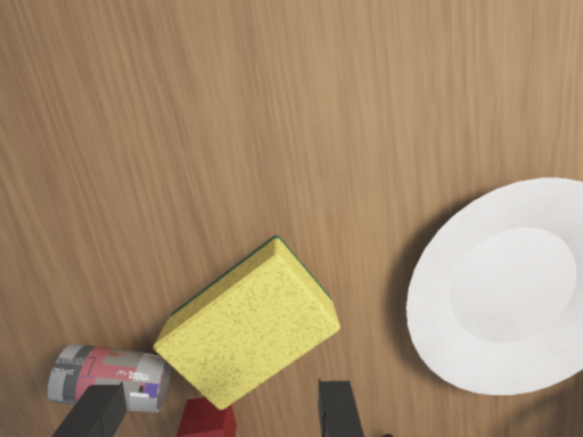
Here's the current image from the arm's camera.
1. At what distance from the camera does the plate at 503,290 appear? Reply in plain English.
Approximately 226mm.
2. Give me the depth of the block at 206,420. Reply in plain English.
It's 224mm away.
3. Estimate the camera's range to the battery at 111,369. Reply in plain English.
Around 204mm.
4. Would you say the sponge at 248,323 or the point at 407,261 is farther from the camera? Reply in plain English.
It's the point at 407,261.
